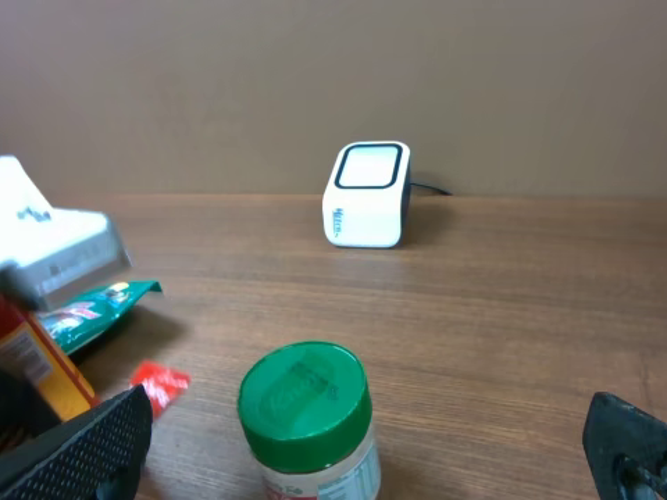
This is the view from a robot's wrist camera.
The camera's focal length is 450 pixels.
How far are the pincers' tips from the green packet?
1: 363 mm
2: 576 mm
1
Distance from the jaw tips to the jar lid located at (306, 403) along the approach axis?
1: 92 mm
2: 168 mm
3: 50 mm
4: 307 mm
1
Operator question: is the barcode to the gripper's left in this view?
1: Yes
2: No
1
